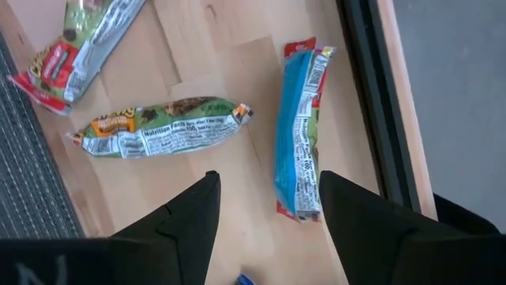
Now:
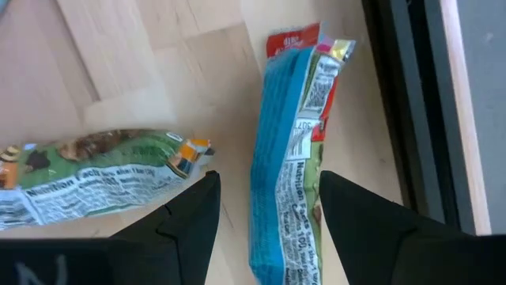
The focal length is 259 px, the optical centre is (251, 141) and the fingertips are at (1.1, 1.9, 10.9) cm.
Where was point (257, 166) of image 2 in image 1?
[280, 119]
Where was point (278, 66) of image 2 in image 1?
[293, 61]
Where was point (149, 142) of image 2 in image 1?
[220, 102]
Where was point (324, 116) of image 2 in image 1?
[319, 91]
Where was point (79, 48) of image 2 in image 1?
[171, 50]
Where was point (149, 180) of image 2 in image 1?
[218, 126]
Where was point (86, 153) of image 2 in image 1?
[178, 111]
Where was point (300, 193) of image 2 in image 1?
[305, 138]
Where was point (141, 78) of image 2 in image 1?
[207, 69]
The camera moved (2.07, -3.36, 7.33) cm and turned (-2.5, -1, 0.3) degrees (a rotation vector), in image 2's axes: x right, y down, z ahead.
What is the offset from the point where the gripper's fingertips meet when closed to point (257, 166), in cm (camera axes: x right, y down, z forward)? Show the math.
In image 1: (280, 119)
Lens distortion: small
Without the rotation = (280, 119) rotated by (2.5, 1, -0.3) degrees = (285, 107)
Disparity in y = 107 - 166 = -59 px
Pixels from centre = 107 - 141 = -34 px
Depth = (focal length * move down - pixels from centre * move ahead) / disparity = (259 * (-3.36) - (-34) * 7.33) / (-59) = (-870.24 - (-249.22)) / (-59) = -621.02 / (-59) = 10.5 cm
Right of the camera = (x - centre x) * depth / focal length = (257 - 251) * 10.5 / 259 = 0.2 cm
Down from the camera = (y - centre y) * depth / focal length = (166 - 141) * 10.5 / 259 = 1.0 cm
Offset = (right, down, depth) - fingertips = (0.2, 1.0, 10.5) - (1.1, 1.9, 10.9) = (-0.9, -0.9, -0.4) cm
Between the fingers? yes
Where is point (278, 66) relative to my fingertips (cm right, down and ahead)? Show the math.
In image 1: (293, 61)
Lens distortion: small
Without the rotation = (293, 61) rotated by (2.5, 1, -0.3) degrees = (298, 48)
Disparity in x = 298 - 278 = 20 px
Pixels from centre = 298 - 251 = 47 px
Depth = (focal length * move right - pixels from centre * move ahead) / disparity = (259 * 2.07 - 47 * 7.33) / 20 = (536.13 - 344.51) / 20 = 191.62 / 20 = 9.6 cm
Right of the camera = (x - centre x) * depth / focal length = (278 - 251) * 9.6 / 259 = 1.0 cm
Down from the camera = (y - centre y) * depth / focal length = (66 - 141) * 9.6 / 259 = -2.8 cm
Offset = (right, down, depth) - fingertips = (1.0, -2.8, 9.6) - (1.1, 1.9, 10.9) = (-0.1, -4.7, -1.3) cm
Between the fingers? no
